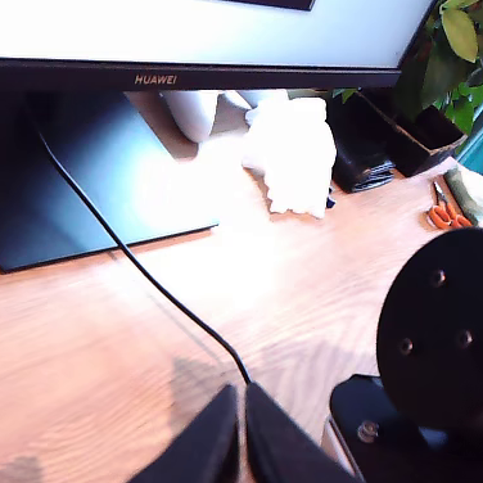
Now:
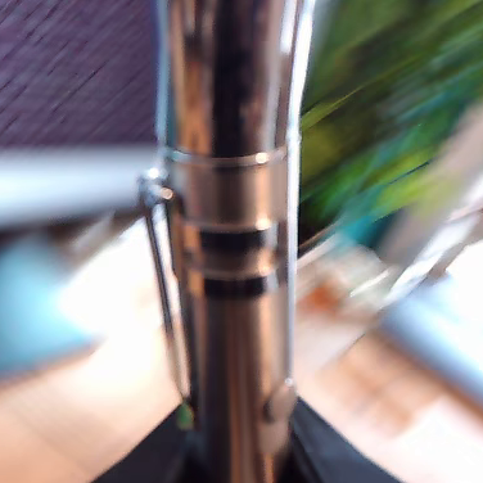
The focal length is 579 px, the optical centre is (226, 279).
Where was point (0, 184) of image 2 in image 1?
[126, 21]
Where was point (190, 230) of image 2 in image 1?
moved
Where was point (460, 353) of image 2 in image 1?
out of view
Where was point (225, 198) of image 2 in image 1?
moved
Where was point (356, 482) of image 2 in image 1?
on the gripper
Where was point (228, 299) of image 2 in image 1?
moved
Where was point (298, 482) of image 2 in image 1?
on the gripper
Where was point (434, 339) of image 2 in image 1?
out of view
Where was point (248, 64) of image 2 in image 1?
moved
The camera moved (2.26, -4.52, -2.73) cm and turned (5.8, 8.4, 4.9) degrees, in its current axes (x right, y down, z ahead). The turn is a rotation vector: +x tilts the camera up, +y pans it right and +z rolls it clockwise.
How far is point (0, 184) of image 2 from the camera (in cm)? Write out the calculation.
Same point in image 1: (126, 21)
Lens distortion: small
Without the rotation = (126, 21) rotated by (-5.8, -8.4, -4.9) degrees = (22, 93)
Shift in y = 93 - 184 = -91 px
Pixels from centre = 93 - 279 = -186 px
Depth = (focal length * move down - pixels from centre * move ahead) / shift = (579 * (-4.52) - (-186) * (-2.73)) / (-91) = (-2617.08 - 507.78) / (-91) = -3124.86 / (-91) = 34.3 cm
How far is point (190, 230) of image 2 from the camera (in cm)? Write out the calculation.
Same point in image 1: it moved, so can't triangulate
Estimated depth ~ 7.8 cm
